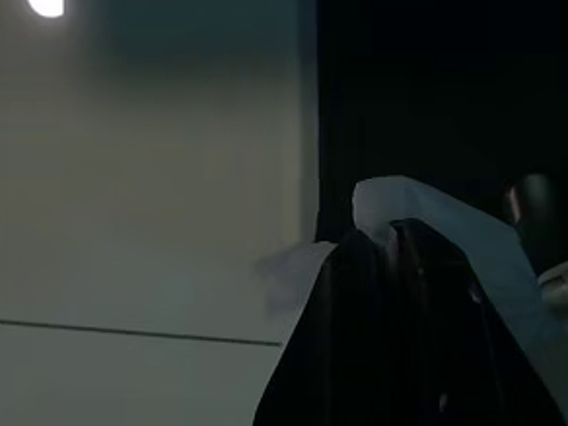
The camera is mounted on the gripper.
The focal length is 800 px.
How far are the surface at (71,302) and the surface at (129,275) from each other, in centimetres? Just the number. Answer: 7
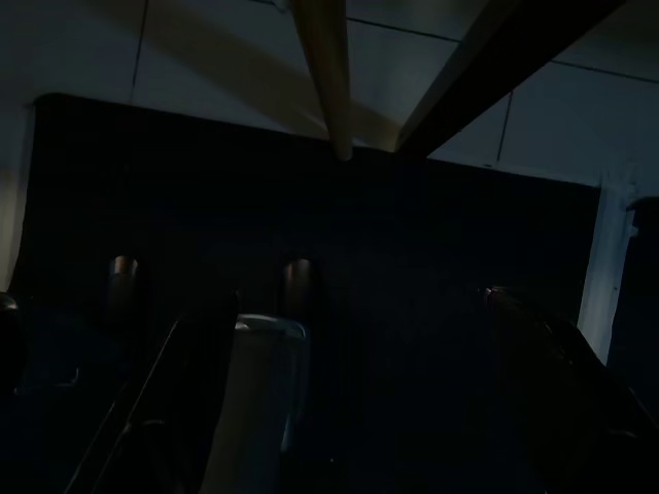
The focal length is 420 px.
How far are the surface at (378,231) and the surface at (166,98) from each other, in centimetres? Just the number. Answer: 39
